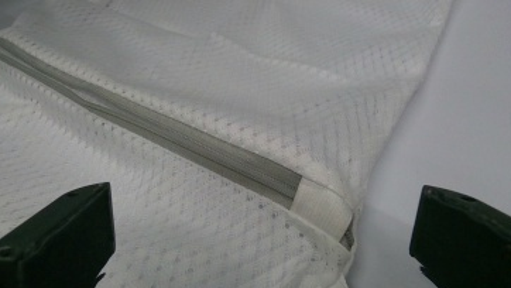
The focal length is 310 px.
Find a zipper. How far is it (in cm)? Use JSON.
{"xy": [232, 161], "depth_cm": 14.2}
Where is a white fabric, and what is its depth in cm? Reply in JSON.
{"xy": [288, 75], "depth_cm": 20.0}
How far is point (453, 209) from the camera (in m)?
0.071
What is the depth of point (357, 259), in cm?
12.2
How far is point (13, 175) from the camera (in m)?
0.163
